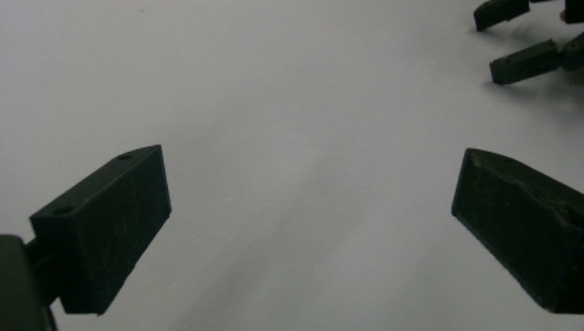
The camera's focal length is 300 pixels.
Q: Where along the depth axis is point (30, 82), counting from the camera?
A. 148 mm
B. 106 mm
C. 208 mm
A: C
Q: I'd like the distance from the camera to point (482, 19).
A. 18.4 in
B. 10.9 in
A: B
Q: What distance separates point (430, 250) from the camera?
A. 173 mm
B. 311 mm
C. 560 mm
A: A
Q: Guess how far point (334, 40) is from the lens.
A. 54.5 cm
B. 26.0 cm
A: B
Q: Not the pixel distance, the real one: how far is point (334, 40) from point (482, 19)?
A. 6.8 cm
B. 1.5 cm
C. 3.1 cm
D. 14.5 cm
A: D
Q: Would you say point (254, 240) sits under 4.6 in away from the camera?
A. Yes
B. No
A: B
